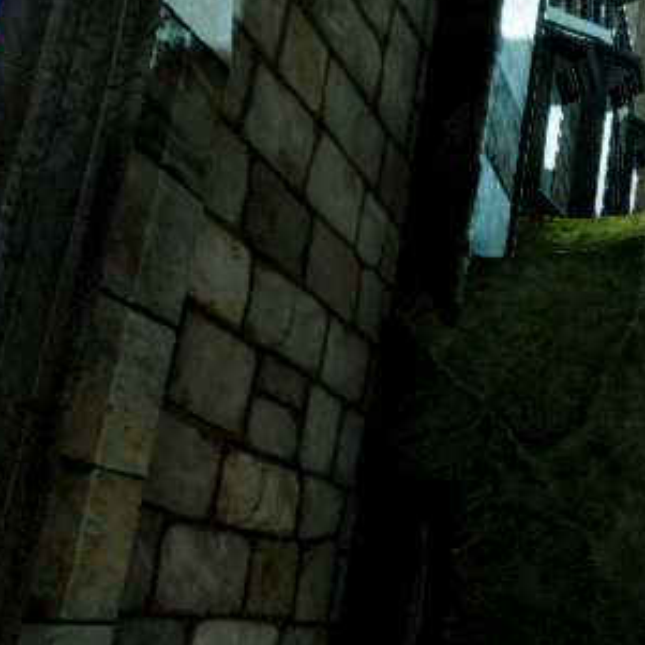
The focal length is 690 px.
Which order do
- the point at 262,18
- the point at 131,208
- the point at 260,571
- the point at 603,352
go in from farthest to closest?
the point at 603,352, the point at 262,18, the point at 260,571, the point at 131,208

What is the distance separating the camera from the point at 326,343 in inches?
118

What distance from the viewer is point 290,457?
8.90 ft

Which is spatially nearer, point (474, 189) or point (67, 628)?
point (67, 628)

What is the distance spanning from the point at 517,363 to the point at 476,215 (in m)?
0.94

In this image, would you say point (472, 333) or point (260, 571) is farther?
point (472, 333)

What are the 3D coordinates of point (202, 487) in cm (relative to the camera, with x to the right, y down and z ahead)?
(-41, 57, 227)

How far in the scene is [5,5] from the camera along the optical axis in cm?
208

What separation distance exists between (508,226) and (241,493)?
241 cm

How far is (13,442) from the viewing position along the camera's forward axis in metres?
1.70

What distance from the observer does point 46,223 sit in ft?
6.24

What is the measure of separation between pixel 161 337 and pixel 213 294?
1.22 ft

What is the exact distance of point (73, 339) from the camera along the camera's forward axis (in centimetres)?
177

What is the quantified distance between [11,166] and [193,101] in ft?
1.98

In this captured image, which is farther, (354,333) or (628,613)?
(354,333)

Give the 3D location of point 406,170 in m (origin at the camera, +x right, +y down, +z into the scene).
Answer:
(0.42, -0.73, 3.74)

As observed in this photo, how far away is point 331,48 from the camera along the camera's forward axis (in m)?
3.14

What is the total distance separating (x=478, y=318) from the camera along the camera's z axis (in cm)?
330

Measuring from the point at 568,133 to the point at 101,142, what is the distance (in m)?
11.9

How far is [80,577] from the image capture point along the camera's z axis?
1.73 m

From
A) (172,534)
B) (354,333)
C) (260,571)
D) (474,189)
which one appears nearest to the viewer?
(172,534)

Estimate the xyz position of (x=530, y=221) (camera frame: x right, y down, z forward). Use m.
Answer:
(1.47, -0.66, 5.15)

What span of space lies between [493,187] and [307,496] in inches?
79.7
